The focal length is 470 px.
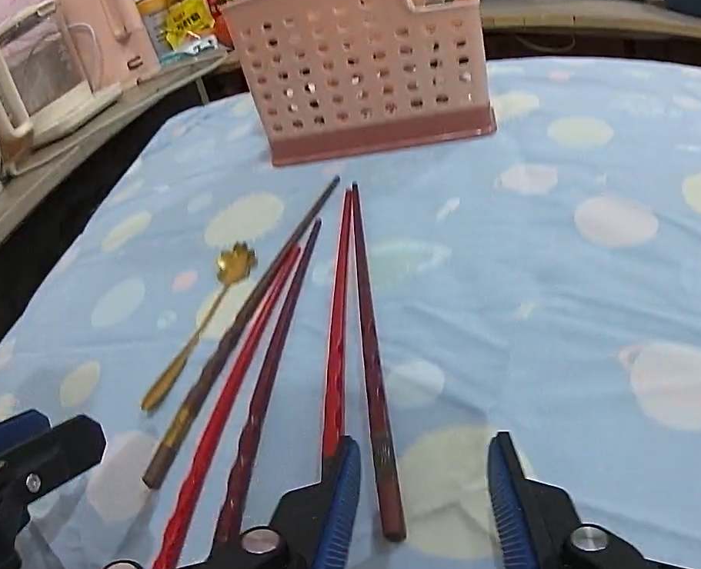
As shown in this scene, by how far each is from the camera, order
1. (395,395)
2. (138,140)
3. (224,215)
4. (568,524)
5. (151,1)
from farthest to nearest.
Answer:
(151,1) → (138,140) → (224,215) → (395,395) → (568,524)

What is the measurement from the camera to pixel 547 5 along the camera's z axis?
623 mm

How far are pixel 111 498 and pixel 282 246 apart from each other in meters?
0.175

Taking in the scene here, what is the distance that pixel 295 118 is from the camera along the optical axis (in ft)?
1.192

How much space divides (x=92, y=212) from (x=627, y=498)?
76.2 cm

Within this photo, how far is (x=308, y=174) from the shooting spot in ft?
1.183

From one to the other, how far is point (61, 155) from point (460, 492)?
57.4cm

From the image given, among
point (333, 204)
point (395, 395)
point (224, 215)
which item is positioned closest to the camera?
point (395, 395)

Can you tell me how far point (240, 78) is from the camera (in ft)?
2.598

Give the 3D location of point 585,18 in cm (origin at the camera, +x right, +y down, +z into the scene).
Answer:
(31.1, -39.2, 54.2)

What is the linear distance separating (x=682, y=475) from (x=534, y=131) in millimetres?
278

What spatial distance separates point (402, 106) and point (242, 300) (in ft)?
0.610

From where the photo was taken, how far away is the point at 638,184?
0.248m

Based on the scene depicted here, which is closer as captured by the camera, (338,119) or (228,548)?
(228,548)

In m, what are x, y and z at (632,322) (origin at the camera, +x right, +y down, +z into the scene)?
(0.118, 0.014, 0.176)

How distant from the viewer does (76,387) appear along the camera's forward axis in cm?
25.1

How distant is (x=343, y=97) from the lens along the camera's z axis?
340mm

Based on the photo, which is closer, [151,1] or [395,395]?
[395,395]

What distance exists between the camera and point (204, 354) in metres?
0.239

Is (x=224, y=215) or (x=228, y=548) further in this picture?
(x=224, y=215)

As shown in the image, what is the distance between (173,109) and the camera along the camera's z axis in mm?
715

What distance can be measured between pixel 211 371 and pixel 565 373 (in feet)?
0.526

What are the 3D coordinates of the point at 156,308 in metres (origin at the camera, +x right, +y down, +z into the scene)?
(-0.123, 0.013, 0.284)
